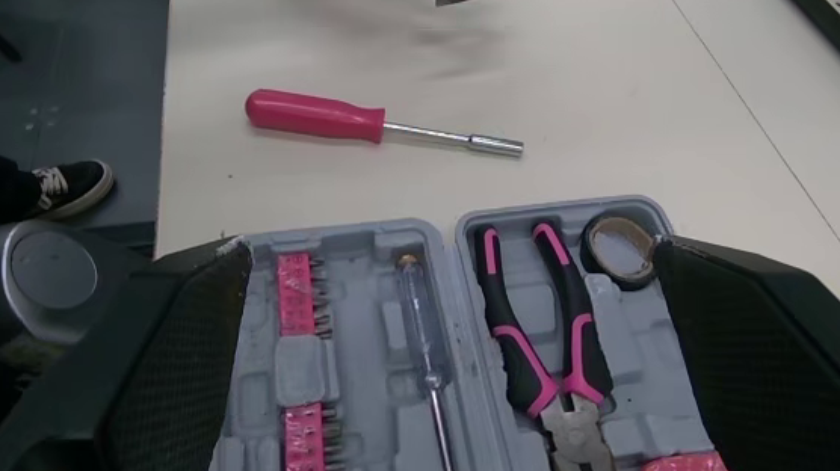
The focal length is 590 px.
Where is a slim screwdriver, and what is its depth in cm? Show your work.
Location: (272, 107)
Endpoints: (245, 105), (523, 146)
Apparent span = sqrt((523 - 245)^2 + (146 - 105)^2) = 281 px
Physical span: about 17.2 cm
Depth = focal length * physical span / apparent span = 590 * 17.2 / 281 = 36.1 cm
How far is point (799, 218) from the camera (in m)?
0.349
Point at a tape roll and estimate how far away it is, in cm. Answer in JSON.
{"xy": [617, 243], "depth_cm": 31.9}
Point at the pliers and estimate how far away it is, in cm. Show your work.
Location: (564, 402)
Endpoints: (510, 402), (609, 375)
Apparent span = sqrt((609 - 510)^2 + (402 - 375)^2) = 103 px
Physical span: about 4.8 cm
Depth = focal length * physical span / apparent span = 590 * 4.8 / 103 = 27.5 cm
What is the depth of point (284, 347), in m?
0.269
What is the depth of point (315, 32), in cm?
42.6
